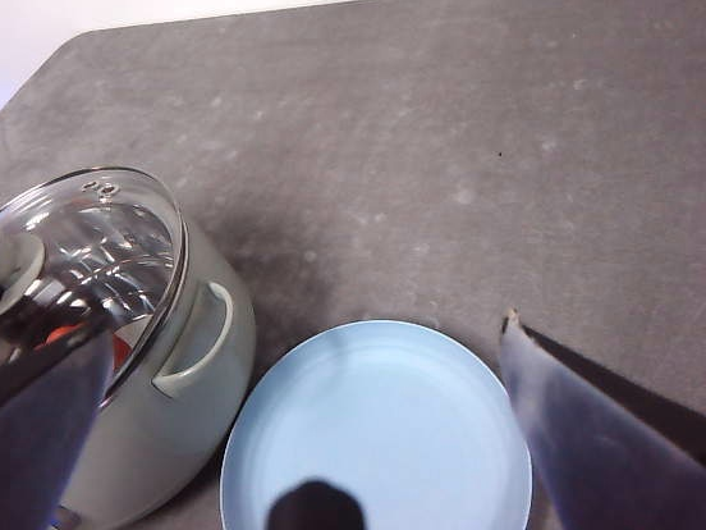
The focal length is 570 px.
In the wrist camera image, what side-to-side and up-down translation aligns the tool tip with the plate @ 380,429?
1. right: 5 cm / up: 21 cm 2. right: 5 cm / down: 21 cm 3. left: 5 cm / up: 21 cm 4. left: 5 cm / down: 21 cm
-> 2
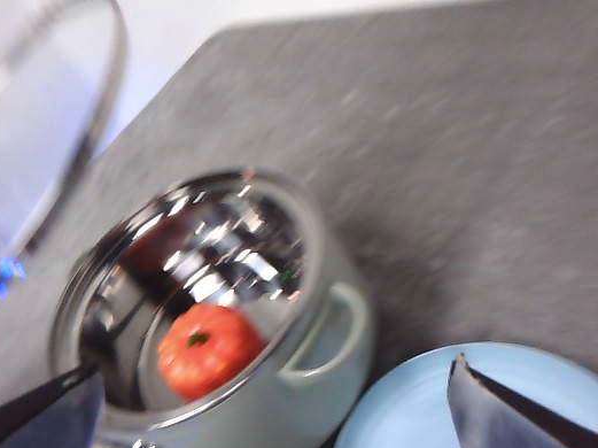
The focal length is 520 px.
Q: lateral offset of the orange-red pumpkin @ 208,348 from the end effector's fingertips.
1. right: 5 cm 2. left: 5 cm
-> 2
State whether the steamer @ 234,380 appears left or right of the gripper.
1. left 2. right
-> 1
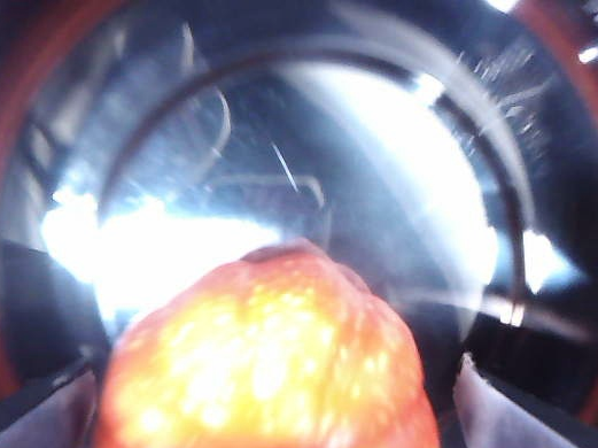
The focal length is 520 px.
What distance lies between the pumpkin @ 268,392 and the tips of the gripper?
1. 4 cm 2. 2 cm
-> 1
